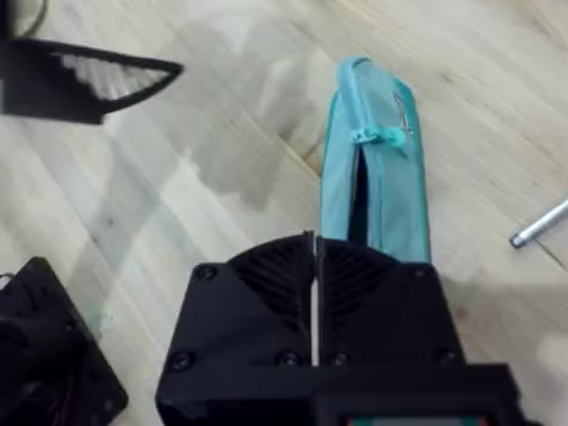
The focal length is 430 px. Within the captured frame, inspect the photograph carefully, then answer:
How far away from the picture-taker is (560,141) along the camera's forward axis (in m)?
0.34

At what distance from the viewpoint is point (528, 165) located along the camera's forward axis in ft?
1.15

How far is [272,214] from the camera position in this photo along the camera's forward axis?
42.2cm

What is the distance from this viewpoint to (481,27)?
384 mm

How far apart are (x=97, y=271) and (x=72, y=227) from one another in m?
0.06

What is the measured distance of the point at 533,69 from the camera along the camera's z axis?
0.36m

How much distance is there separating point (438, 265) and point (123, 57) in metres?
0.28

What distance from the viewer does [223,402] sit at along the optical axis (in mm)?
107

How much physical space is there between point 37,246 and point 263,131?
0.980 ft

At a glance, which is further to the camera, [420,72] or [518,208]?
[420,72]

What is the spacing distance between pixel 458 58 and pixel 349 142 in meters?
0.16

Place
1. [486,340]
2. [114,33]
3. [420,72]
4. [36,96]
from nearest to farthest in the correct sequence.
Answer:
[36,96] < [486,340] < [420,72] < [114,33]

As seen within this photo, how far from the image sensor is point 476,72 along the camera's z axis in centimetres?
37.8

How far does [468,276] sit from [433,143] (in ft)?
0.39

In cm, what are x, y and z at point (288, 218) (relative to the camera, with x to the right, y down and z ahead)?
(0.4, 0.5, 41.6)

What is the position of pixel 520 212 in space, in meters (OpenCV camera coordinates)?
(0.194, 0.000, 0.345)

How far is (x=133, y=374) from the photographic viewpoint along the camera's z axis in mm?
444

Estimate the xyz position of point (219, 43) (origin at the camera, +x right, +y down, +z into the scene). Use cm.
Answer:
(-7.1, -18.8, 48.2)

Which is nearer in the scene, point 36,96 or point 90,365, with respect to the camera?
point 36,96

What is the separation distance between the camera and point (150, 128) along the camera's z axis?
1.615ft

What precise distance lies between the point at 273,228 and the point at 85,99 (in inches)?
8.24

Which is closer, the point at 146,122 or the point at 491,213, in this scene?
the point at 491,213

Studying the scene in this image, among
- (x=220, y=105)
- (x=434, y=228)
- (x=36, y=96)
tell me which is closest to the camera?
(x=36, y=96)
